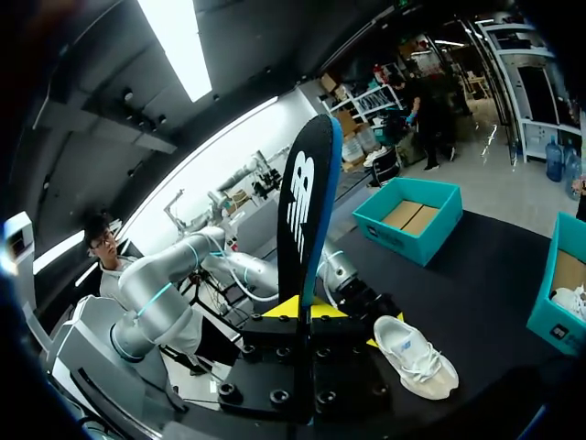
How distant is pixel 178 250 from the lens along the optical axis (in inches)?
17.81

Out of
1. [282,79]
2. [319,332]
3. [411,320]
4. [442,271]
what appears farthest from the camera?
[282,79]

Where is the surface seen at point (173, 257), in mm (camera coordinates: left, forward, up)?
(352, 419, -83)

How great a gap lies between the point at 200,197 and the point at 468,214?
4847 mm

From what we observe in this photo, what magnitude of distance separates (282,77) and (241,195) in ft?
11.06

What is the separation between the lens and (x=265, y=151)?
4367mm

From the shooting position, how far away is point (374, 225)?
0.70 meters

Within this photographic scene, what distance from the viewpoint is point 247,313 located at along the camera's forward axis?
187.6 cm

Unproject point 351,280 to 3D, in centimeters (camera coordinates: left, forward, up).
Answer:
(-11.9, 48.1, -14.4)

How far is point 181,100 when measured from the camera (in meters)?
2.57

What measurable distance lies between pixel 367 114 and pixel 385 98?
0.81m

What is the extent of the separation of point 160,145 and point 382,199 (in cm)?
422.0

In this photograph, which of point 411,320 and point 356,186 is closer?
point 411,320

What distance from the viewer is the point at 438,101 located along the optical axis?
2.27 meters

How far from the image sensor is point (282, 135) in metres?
4.39

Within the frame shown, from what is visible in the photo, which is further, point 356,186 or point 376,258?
point 356,186

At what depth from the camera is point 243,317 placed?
1870 millimetres

